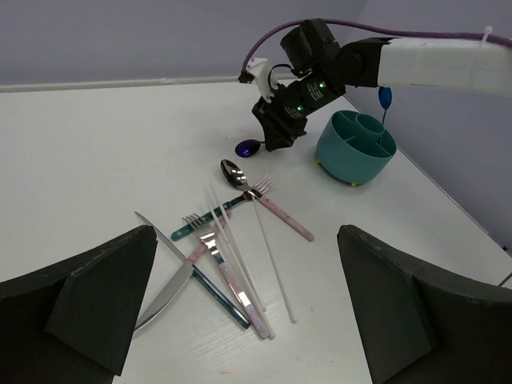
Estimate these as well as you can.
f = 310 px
Input: With col = 1 - int(2 * x / width), which index would the teal cup get, column 1 or column 0?
Output: column 0
Input: If the teal cup were knocked directly away from the green-handled fork seen at (182, 232), would it slide toward the left or right edge of the picture?
Output: right
